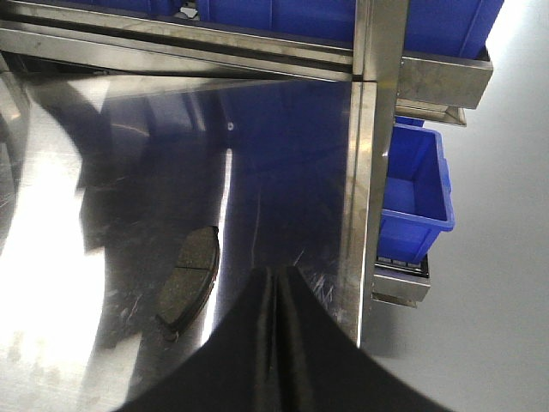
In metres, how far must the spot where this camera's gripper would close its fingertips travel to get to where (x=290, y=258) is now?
0.27

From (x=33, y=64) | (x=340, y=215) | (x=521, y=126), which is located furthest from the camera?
(x=521, y=126)

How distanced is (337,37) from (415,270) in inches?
25.10

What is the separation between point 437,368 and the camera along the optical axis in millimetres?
1079

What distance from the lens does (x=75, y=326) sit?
351 mm

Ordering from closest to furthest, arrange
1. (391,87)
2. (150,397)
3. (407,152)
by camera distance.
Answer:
1. (150,397)
2. (391,87)
3. (407,152)

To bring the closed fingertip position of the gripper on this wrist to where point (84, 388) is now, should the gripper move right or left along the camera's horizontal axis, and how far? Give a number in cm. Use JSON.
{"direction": "left", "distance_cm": 13.8}

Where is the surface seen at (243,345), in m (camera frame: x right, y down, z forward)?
(-0.005, 0.028, 0.077)

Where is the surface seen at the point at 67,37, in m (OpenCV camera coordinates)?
(-0.315, -0.238, 0.656)

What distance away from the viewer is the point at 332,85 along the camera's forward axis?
1.954ft

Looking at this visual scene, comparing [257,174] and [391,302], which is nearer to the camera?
[257,174]

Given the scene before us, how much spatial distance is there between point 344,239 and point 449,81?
1.194 feet

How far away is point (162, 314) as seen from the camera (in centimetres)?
33.9

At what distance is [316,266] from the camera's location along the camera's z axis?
0.38m

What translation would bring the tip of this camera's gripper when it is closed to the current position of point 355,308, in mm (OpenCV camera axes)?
(67, 65, 225)

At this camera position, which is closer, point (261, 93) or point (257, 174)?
point (257, 174)

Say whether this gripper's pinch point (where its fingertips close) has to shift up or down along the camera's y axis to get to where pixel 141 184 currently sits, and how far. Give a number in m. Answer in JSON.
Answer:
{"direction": "up", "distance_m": 0.039}

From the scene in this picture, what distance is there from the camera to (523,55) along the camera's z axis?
81.91 inches

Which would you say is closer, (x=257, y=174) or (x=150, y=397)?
(x=150, y=397)

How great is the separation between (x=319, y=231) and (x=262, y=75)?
32.0 centimetres

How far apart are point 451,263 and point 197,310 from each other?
111.6 cm

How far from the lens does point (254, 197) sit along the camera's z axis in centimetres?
44.7

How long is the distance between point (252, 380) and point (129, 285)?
0.34m

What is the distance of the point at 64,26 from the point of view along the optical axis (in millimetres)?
683

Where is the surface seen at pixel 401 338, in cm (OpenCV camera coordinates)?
(34.4, 39.1, 113.6)

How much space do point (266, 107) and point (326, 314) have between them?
1.657 feet

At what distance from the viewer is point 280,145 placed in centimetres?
51.1
